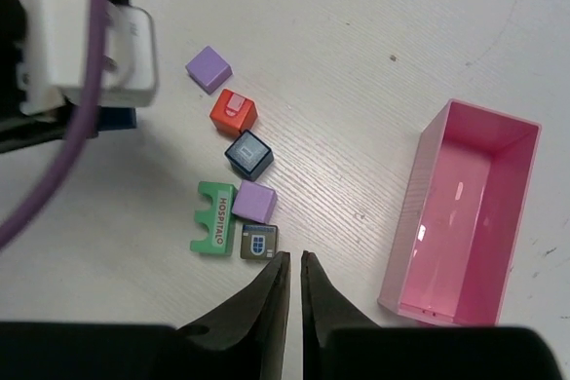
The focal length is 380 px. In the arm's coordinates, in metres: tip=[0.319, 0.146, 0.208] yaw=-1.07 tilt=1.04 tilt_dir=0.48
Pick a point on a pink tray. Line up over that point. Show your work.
Pink tray: pixel (468, 223)
Where the gripper would land: (299, 270)
Offset right in the picture ≈ 0.155 m
Offset up in the picture ≈ 0.043 m
Picture right, in the arm's axes = (cos(yaw), sin(yaw)) = (cos(-1.07), sin(-1.07)) = (0.480, -0.877)
Picture up, in the arm's axes = (-sin(yaw), cos(yaw)) = (0.877, 0.480)
Move = offset right × picture right + offset up × picture up = 0.155 × (0.480, -0.877) + 0.043 × (0.877, 0.480) = (0.112, -0.115) m
Goal = tip + move = (0.319, 0.146) + (0.112, -0.115) = (0.431, 0.031) m
Length of the move = √(0.112² + (-0.115)²) = 0.161 m
Lined up before moving (within 0.02 m)? 0.161 ≥ 0.02, so no
